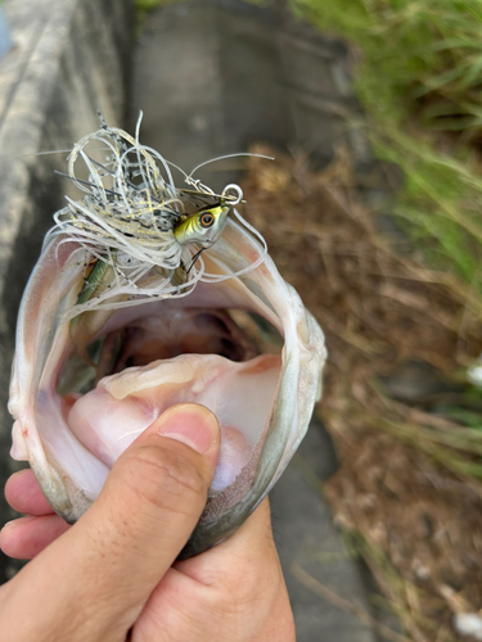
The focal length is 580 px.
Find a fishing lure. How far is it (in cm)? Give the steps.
Location: (139, 222)
Endpoints: (70, 166), (214, 281)
Size in pixels = sqrt((214 - 70)**2 + (281 - 166)**2) = 184 px
True size ~ 6.3 cm
Distance = focal length * true size / size in pixels = 580 * 6.3 / 184 = 19.9 cm
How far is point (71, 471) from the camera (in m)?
0.209
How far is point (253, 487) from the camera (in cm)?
19.6
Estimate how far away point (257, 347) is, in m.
0.285
